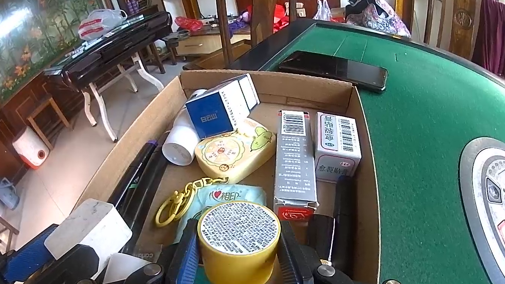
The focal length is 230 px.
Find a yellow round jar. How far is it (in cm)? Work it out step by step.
Pixel: (240, 261)
Opposite edges: (199, 247), (277, 247)
Span in pixels = 277 - 199 = 78 px
True span ≈ 3.5 cm
Distance from the camera = focal length · true span / span in pixels = 230 · 3.5 / 78 = 10.3 cm
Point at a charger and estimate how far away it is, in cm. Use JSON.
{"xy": [89, 228], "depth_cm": 11.2}
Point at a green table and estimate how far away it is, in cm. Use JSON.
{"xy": [429, 121], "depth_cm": 20.2}
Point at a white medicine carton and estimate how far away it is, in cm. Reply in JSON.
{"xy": [338, 143], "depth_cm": 15.3}
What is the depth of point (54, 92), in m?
1.810
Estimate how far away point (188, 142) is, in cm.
18.3
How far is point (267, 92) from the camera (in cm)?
23.5
